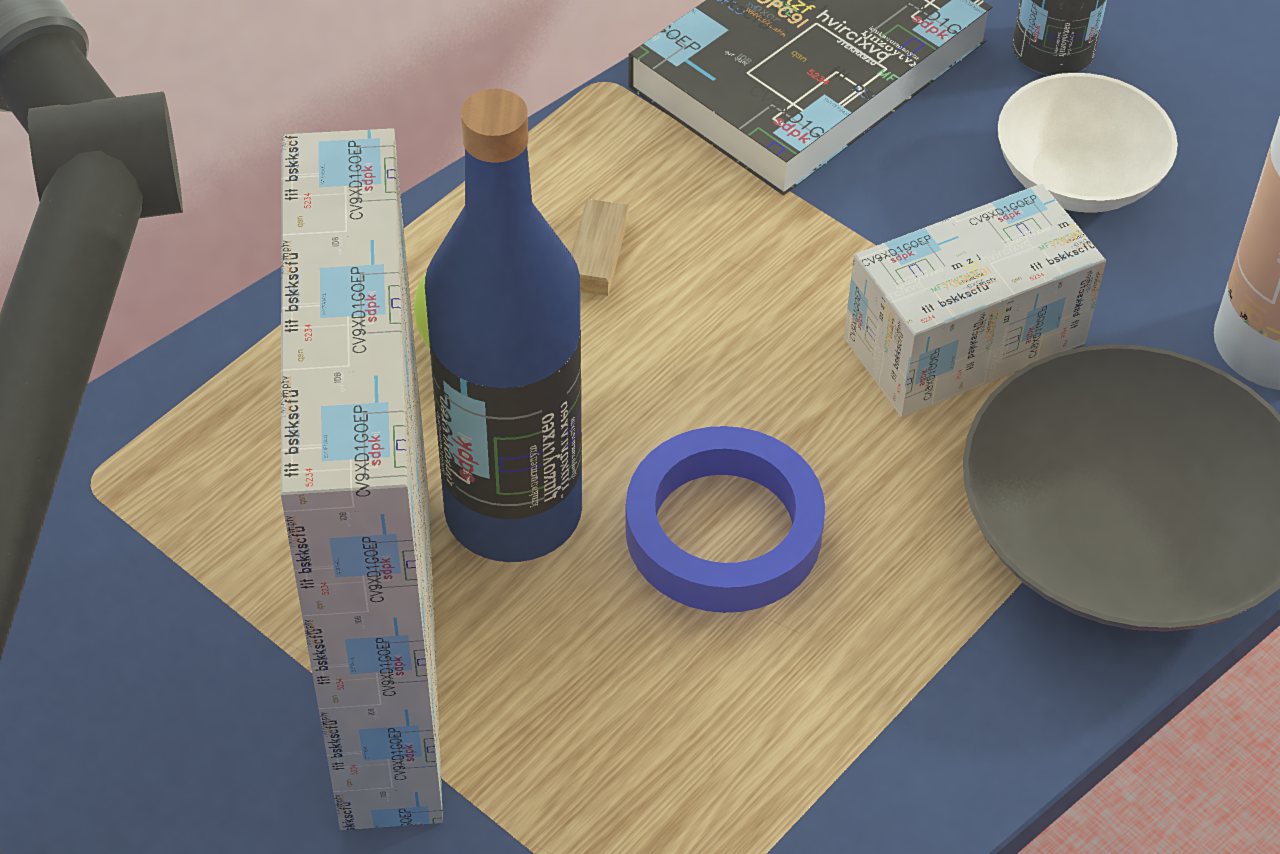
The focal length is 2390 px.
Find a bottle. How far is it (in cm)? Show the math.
Location: (505, 351)
Edges: (428, 327), (580, 323)
Apparent size = sqrt((580 - 428)^2 + (327 - 323)^2) = 152 px
Actual size: about 7.4 cm
Depth = focal length * actual size / apparent size = 2390 * 7.4 / 152 = 116.4 cm
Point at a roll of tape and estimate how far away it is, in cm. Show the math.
Location: (719, 577)
Edges: (626, 515), (823, 523)
Apparent size = sqrt((823 - 626)^2 + (523 - 515)^2) = 197 px
Actual size: about 10.5 cm
Depth = focal length * actual size / apparent size = 2390 * 10.5 / 197 = 127.4 cm
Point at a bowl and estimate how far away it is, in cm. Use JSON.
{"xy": [1130, 486], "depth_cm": 132.5}
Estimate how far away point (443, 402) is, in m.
1.210
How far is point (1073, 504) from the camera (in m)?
1.317
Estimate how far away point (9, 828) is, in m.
1.191
